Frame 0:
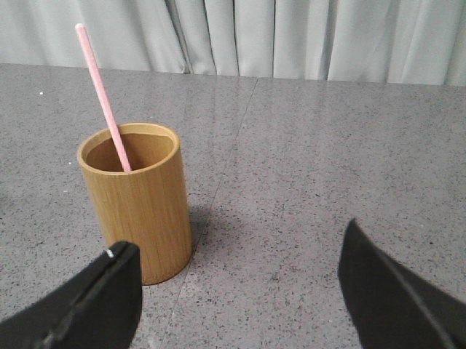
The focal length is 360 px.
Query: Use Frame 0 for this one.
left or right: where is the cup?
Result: left
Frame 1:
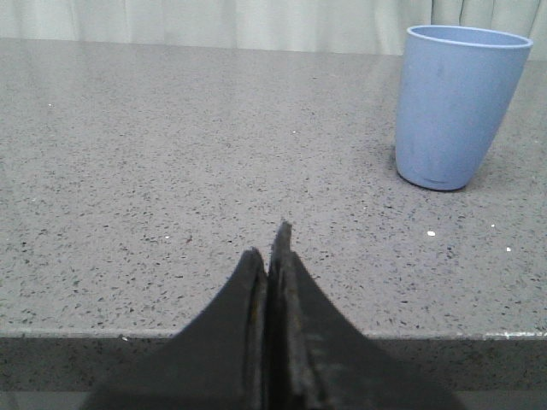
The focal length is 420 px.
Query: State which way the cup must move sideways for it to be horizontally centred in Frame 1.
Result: left
